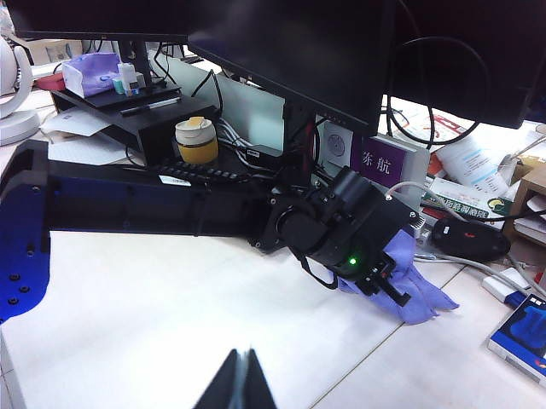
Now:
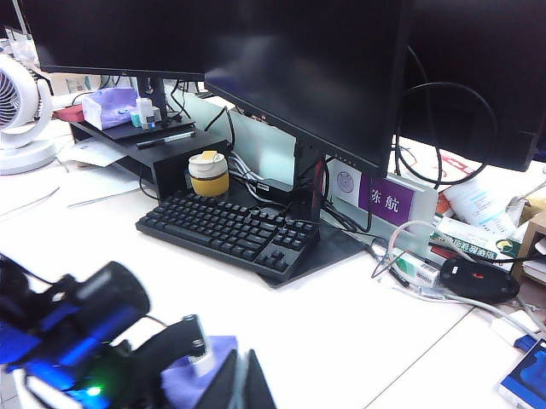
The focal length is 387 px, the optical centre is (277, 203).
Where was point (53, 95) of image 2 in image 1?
[33, 64]
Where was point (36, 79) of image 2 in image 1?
[12, 46]
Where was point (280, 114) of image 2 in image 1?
[266, 74]
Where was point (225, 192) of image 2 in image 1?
[214, 160]
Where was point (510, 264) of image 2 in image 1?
[502, 222]
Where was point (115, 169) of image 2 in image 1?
[100, 139]
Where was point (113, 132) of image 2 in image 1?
[95, 100]
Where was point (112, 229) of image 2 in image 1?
hidden
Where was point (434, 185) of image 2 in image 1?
[426, 145]
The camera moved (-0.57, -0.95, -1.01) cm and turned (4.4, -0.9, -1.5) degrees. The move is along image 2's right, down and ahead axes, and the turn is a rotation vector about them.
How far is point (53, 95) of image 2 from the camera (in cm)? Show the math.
In image 1: (33, 64)
Lens distortion: small
Corrected for the turn = (33, 64) rotated by (-4.4, 0.9, 1.5) degrees = (50, 92)
Parallax in x = 50 - 53 = -3 px, too small to triangulate
Estimated depth ~ 173.9 cm
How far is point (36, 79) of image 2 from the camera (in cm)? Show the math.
In image 1: (12, 46)
Lens distortion: small
Corrected for the turn = (12, 46) rotated by (-4.4, 0.9, 1.5) degrees = (32, 75)
Parallax in x = 32 - 36 = -4 px, too small to triangulate
Estimated depth ~ 101.2 cm
